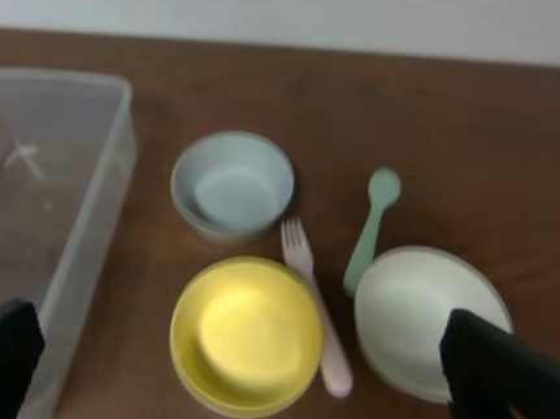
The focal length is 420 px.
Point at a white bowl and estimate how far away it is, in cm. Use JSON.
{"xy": [428, 322], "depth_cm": 36.7}
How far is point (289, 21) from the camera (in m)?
0.551
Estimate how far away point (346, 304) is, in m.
0.381
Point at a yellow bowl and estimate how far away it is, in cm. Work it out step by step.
Location: (246, 334)
Endpoints: (170, 336), (321, 336)
Size in pixels = 321 - 170 = 151 px
True size ≈ 11.8 cm
Depth = focal length · true size / size in pixels = 420 · 11.8 / 151 = 32.8 cm
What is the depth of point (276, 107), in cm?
51.6
